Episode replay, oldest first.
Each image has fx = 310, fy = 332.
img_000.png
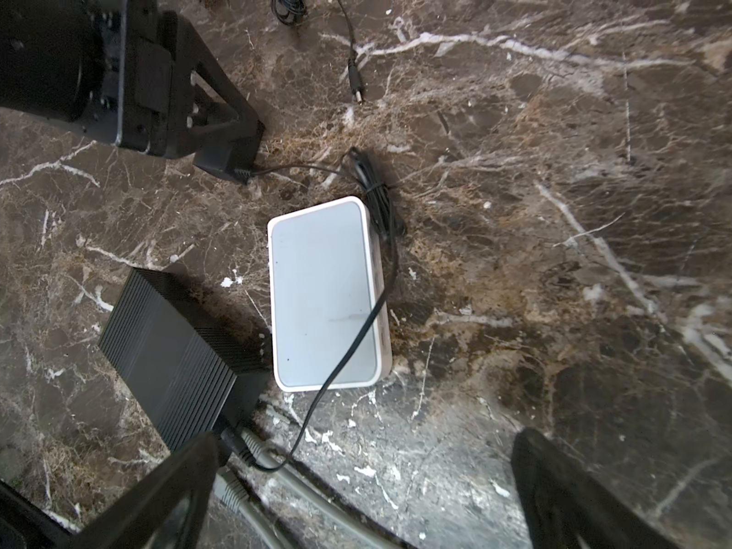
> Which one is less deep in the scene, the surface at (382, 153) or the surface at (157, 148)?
The surface at (157, 148)
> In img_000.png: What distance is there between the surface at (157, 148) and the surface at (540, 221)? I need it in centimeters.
Approximately 21 cm
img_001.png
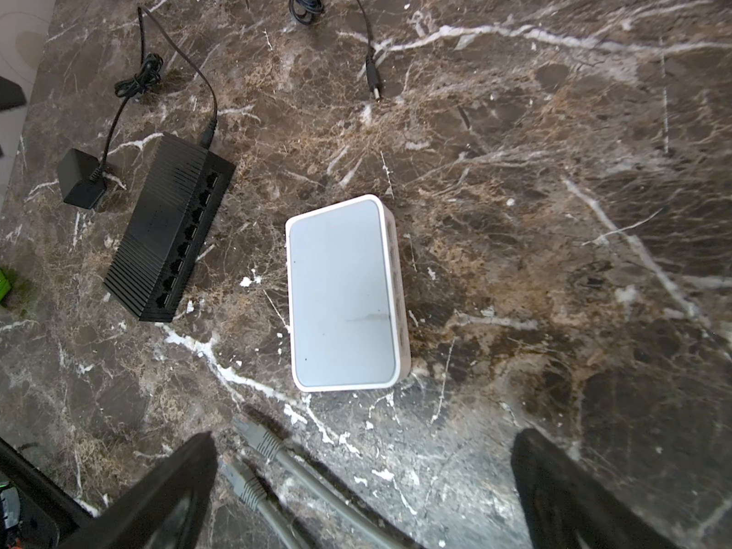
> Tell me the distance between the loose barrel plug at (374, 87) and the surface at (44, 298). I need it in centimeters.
Approximately 44 cm
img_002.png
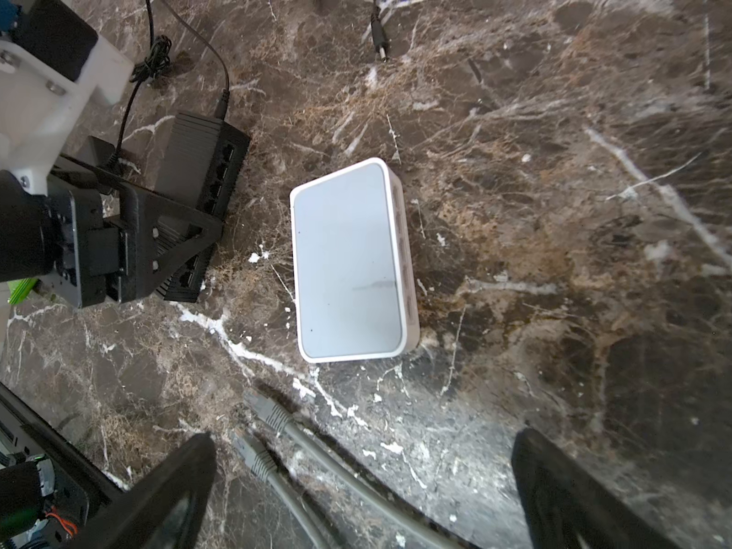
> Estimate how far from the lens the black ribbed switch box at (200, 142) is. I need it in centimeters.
Approximately 24 cm
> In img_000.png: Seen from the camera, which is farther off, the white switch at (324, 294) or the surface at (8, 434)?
The surface at (8, 434)
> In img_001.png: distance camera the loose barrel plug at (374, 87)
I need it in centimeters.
Approximately 22 cm
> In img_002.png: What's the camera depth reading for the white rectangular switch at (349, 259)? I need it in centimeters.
Approximately 17 cm
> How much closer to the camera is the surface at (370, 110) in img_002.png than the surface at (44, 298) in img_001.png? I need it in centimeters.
16 cm
